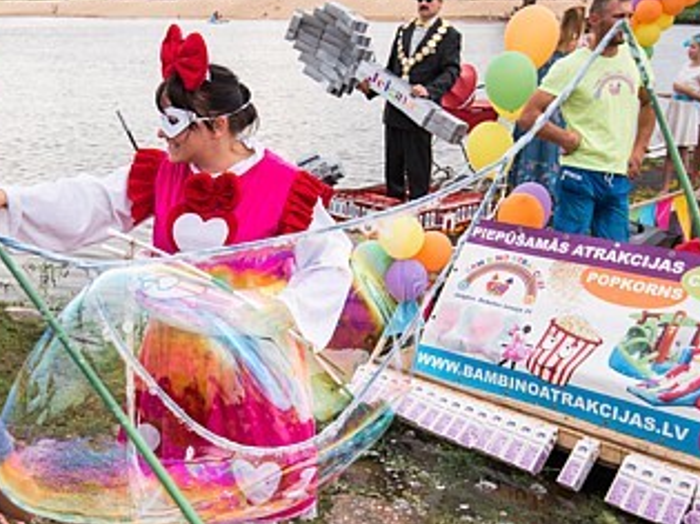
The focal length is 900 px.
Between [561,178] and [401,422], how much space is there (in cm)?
224

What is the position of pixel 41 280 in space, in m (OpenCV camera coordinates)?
(-1.06, 0.06, 2.99)

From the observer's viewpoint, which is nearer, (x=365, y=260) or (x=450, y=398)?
(x=365, y=260)

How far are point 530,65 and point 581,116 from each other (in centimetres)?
49

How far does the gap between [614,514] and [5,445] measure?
11.9ft

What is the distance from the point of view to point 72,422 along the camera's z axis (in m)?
2.48

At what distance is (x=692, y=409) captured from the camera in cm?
469

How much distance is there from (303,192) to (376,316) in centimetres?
51

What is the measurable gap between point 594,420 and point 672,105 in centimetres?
887

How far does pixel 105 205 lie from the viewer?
331 centimetres

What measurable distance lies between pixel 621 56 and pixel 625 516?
125 inches

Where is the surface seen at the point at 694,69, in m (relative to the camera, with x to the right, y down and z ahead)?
(4.45, -2.48, 12.98)

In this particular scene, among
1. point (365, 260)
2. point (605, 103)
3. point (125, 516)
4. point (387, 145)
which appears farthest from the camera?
point (387, 145)

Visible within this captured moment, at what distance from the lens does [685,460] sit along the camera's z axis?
15.2 feet

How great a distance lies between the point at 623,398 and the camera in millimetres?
4880

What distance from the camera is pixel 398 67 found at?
896cm

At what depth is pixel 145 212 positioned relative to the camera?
337 centimetres

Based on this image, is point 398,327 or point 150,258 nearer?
point 150,258

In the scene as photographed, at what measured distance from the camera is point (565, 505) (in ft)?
15.6

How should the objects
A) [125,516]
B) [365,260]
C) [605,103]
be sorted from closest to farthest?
1. [125,516]
2. [365,260]
3. [605,103]

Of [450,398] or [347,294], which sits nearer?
[347,294]

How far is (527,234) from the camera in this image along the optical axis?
5.60 metres

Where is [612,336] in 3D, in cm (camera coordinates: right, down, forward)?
(137, 41, 505)
